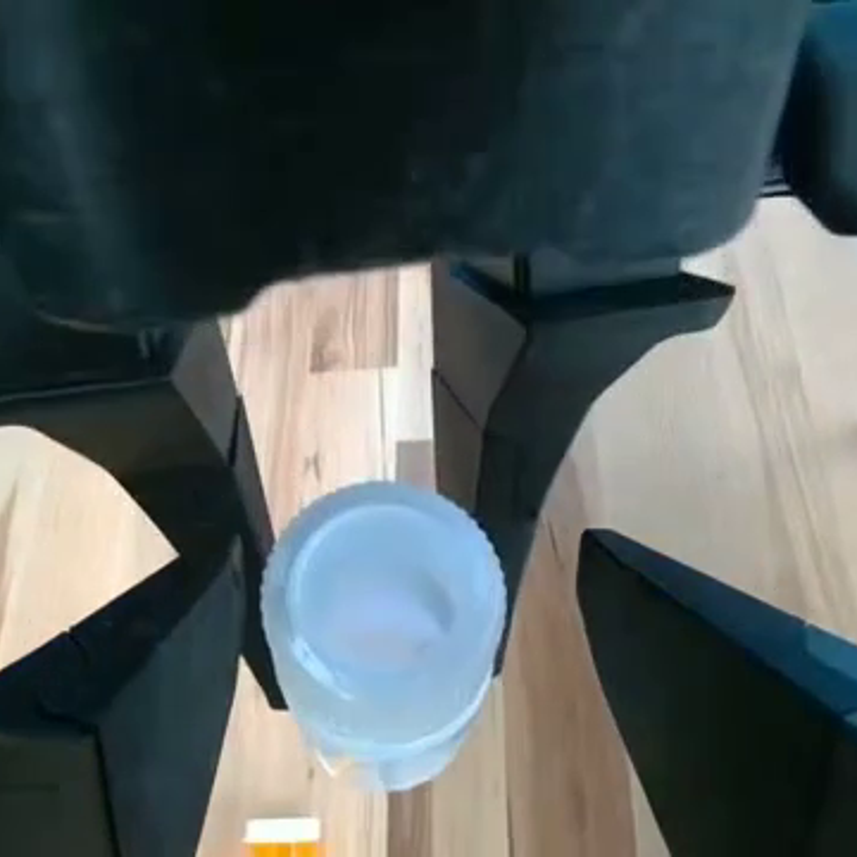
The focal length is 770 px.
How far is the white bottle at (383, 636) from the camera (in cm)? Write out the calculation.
Real size ≈ 3.1 cm
Endpoints: (267, 636), (501, 636)
Size in pixels = 501 − 267 = 234 px
Depth = focal length × real size / size in pixels = 770 × 3.1 / 234 = 10.2 cm
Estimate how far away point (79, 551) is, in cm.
36.0
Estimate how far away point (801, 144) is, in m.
0.090
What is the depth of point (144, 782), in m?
0.068
